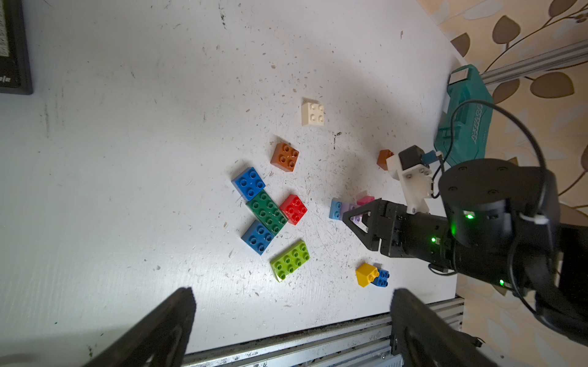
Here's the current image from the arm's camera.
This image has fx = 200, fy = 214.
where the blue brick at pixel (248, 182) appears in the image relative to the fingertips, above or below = above
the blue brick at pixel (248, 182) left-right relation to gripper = left
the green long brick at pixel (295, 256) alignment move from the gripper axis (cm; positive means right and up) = (+0.3, -15.2)
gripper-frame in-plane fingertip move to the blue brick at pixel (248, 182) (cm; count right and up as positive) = (-5.9, -3.3)
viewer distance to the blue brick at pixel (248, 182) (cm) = 27.0
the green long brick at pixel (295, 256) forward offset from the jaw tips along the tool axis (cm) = 17.5
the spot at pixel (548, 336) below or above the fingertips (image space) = below
